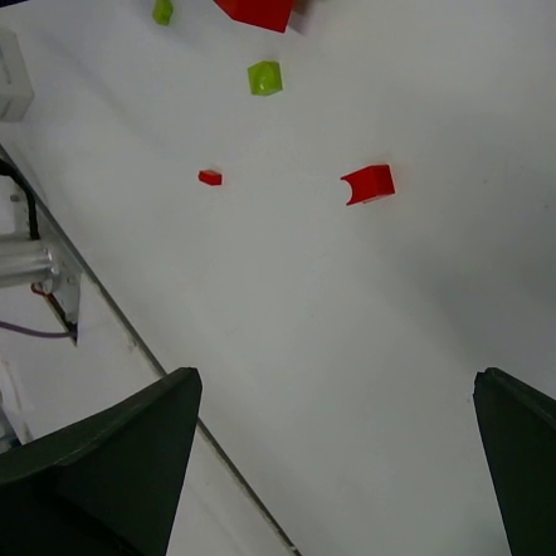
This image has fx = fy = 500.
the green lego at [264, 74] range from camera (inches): 12
